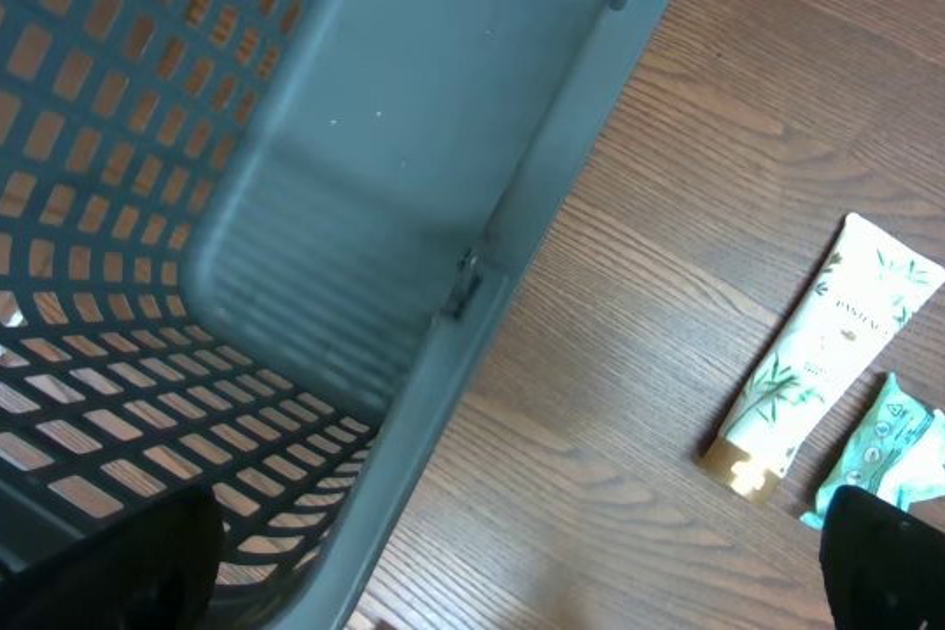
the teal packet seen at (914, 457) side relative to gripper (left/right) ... right
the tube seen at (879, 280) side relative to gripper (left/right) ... right
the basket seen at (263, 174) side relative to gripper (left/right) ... left
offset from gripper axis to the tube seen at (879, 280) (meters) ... 0.253 to the right, 0.077 down
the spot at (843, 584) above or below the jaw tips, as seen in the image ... below
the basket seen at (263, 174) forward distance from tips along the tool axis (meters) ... 0.397
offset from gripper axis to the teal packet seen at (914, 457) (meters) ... 0.261 to the right, 0.171 down
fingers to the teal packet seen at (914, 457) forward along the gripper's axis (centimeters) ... 21.9
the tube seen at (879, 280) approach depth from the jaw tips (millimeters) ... 292
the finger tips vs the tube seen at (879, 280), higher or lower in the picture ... lower
